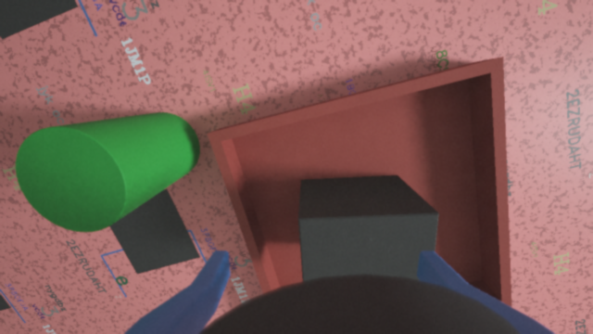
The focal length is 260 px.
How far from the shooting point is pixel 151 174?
0.135 metres

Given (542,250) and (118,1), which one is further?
(542,250)

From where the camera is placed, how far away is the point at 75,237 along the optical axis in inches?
8.82

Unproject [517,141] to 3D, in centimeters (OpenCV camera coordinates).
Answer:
(16.0, -1.8, 18.6)

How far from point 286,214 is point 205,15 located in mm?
153

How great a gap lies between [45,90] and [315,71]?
199 mm

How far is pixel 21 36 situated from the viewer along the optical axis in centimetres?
17.9

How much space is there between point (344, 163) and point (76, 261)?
25.3cm

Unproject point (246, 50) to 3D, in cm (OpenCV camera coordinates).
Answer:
(-3.5, -8.0, 17.6)

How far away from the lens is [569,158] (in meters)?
0.187

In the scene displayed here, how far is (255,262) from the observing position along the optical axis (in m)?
0.193

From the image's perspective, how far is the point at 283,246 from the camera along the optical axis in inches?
8.44

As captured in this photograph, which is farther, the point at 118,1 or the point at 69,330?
the point at 69,330

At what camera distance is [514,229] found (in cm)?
20.5

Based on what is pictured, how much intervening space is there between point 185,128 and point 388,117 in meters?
0.145

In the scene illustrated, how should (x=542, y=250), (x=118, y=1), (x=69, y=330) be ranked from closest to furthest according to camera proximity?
1. (x=118, y=1)
2. (x=542, y=250)
3. (x=69, y=330)

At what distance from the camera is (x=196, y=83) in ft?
0.601

